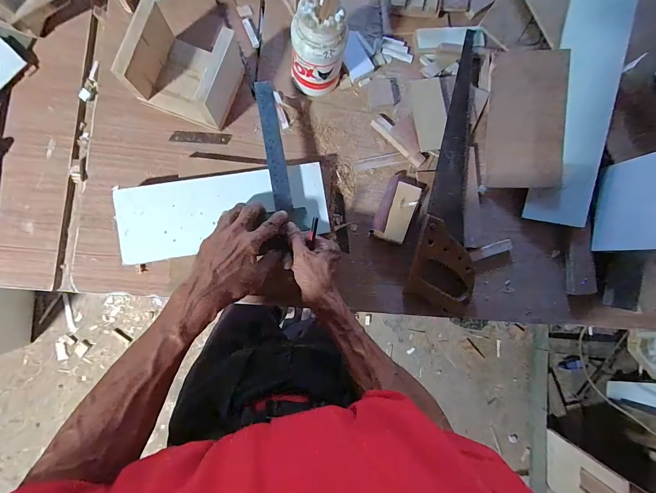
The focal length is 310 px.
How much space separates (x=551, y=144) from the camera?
1.713 feet

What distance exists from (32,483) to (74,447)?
32mm

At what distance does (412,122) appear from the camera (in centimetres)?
52.5

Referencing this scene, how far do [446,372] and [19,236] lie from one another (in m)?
1.399

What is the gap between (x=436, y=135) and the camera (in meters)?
0.515

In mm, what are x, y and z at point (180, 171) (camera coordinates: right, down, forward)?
(-230, -117, 481)

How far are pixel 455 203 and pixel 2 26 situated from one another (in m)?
0.754

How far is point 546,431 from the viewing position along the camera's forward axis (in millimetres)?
1252

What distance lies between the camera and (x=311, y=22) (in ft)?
1.294

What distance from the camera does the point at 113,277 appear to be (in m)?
0.472

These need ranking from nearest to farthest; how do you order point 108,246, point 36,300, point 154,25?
point 154,25
point 108,246
point 36,300

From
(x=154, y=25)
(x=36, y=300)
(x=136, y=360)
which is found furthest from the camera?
(x=36, y=300)

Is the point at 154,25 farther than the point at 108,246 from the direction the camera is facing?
No

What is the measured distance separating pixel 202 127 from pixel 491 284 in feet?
1.817

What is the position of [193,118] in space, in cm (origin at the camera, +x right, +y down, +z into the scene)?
(-21.6, -20.6, 49.7)

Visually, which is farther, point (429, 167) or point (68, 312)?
point (68, 312)

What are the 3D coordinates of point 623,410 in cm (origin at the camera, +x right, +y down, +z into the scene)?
(109.6, 60.8, 115.0)

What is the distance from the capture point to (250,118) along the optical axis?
0.511 meters

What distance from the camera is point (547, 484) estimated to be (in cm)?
124.5

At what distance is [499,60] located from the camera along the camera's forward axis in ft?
1.804

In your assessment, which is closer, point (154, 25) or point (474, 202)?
point (154, 25)

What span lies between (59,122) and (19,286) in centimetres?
25.3

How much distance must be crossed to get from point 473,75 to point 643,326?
548mm
